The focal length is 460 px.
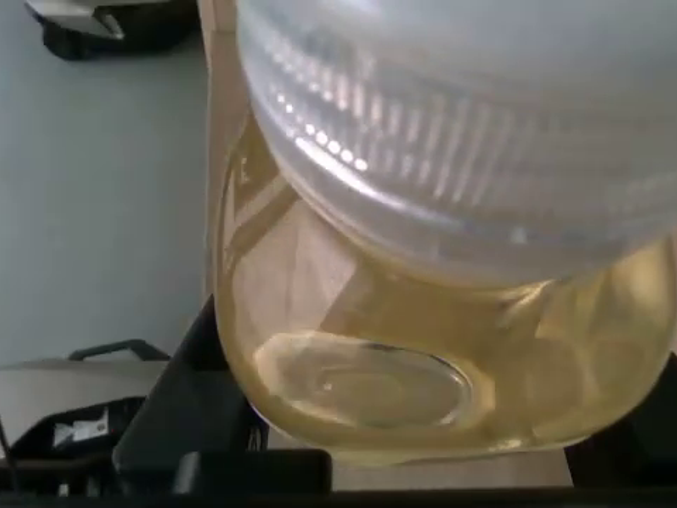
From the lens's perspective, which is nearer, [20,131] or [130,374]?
[130,374]

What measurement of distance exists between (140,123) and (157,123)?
0.181ft

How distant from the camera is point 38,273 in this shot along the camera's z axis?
1270mm

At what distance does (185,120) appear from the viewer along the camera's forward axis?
1633 mm

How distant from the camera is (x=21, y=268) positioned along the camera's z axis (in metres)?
1.273

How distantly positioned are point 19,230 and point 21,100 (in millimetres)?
560

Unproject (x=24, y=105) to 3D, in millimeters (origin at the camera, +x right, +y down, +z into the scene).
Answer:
(-1061, -505, 1597)

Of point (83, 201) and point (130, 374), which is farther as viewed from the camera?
point (83, 201)

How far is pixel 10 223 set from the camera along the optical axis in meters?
1.344

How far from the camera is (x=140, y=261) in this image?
130.9cm

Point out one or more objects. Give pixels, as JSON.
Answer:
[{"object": "bottle", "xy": [452, 352]}]

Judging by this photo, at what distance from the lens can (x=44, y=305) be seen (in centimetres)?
121.6

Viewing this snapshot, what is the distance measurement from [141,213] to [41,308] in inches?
14.42

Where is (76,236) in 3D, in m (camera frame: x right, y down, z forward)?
(-0.744, -0.051, 1.342)

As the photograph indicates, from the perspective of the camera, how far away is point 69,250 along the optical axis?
1314 millimetres

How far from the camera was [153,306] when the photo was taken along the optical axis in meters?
1.238

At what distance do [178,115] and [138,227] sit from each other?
0.499 m
